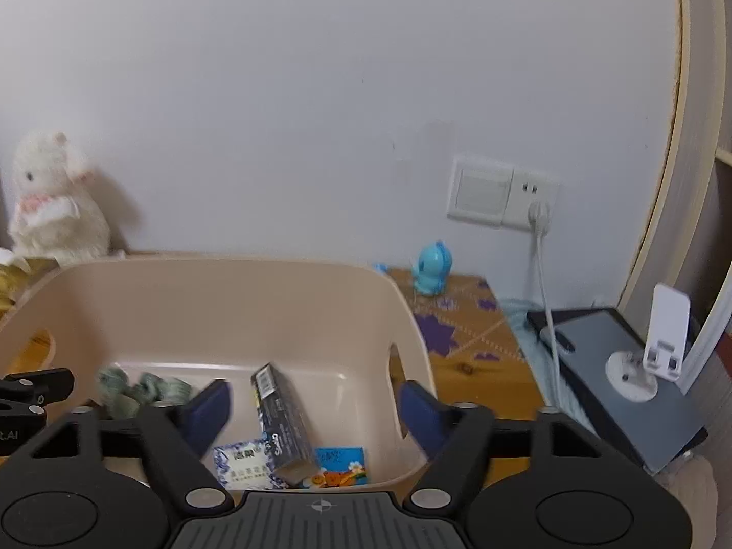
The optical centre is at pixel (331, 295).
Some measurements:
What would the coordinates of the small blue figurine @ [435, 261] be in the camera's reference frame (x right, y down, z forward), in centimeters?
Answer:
(14.6, -4.8, 48.3)
